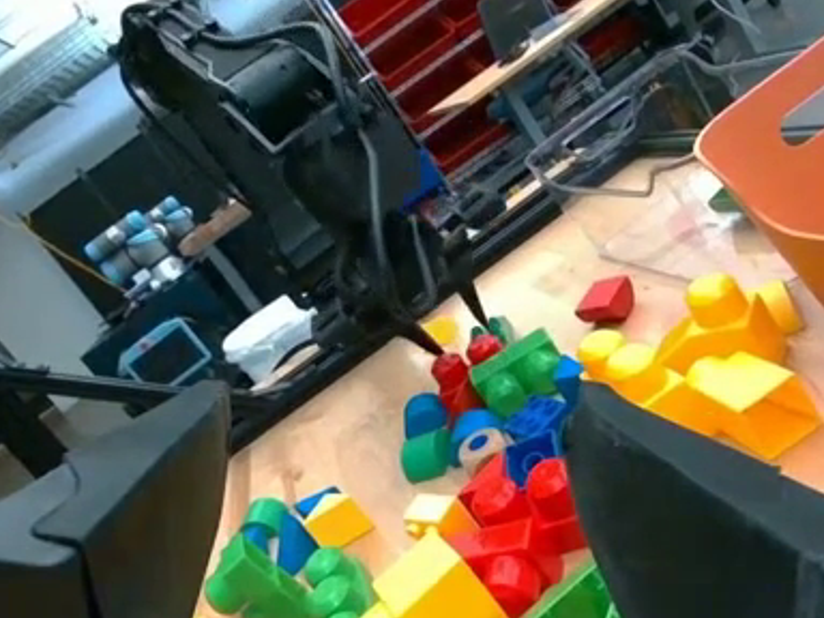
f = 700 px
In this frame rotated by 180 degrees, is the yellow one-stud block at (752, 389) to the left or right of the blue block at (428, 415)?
Left
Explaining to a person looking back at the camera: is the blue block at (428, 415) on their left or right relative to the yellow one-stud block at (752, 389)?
Right
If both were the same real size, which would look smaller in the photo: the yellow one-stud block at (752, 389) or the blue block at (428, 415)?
The blue block
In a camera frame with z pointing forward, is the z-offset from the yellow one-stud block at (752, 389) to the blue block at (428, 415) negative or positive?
Positive
